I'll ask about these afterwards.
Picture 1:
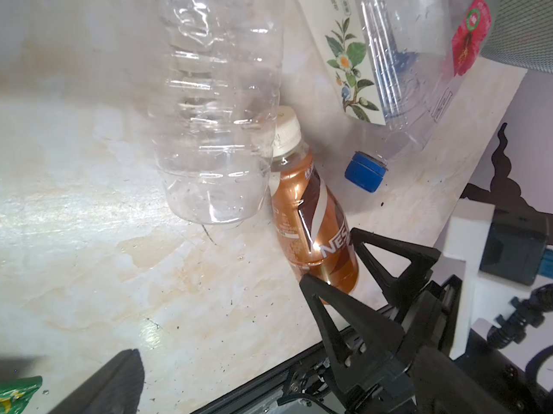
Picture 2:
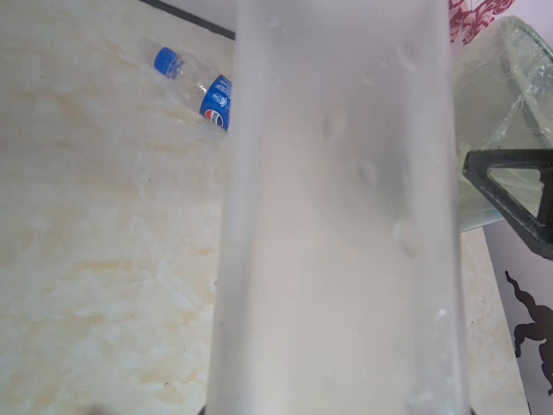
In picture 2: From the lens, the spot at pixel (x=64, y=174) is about 37.4 cm away.
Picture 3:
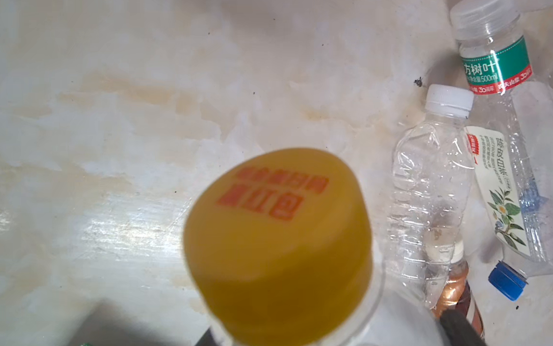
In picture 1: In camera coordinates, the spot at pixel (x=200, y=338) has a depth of 26.6 cm.
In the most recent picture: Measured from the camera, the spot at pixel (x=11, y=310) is 21.1 cm away.
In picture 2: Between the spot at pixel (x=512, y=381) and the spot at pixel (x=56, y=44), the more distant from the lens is the spot at pixel (x=512, y=381).
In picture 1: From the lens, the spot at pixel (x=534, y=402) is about 18.7 cm away.
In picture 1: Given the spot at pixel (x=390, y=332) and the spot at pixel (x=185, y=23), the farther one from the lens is the spot at pixel (x=390, y=332).
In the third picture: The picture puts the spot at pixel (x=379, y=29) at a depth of 20.1 cm.
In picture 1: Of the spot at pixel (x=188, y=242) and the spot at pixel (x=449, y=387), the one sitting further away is the spot at pixel (x=188, y=242).
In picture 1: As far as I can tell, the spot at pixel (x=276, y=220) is 21.2 cm from the camera.
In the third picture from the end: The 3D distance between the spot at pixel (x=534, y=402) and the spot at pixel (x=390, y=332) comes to 10.3 cm.
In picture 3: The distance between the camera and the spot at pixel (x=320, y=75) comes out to 20.2 cm.
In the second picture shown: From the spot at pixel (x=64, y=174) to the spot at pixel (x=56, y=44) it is 15.8 cm.
